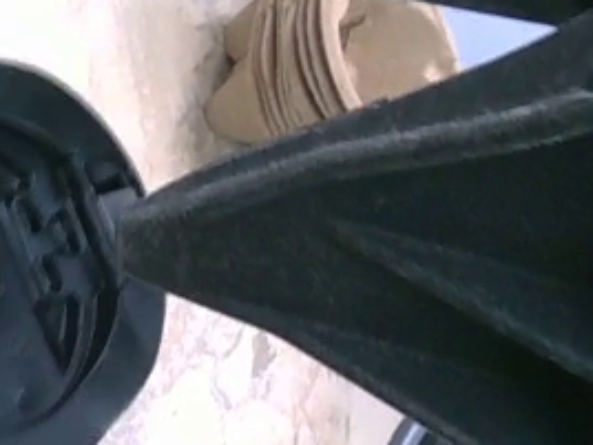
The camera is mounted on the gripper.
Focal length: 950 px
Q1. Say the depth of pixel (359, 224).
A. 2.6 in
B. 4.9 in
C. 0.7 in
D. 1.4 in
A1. B.

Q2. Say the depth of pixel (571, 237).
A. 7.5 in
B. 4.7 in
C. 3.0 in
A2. B.

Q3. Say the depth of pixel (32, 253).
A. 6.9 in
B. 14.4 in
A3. A.

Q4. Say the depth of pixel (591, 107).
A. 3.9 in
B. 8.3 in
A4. A.

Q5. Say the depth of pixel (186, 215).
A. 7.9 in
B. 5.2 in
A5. B.

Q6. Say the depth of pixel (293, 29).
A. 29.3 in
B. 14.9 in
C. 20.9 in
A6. B.

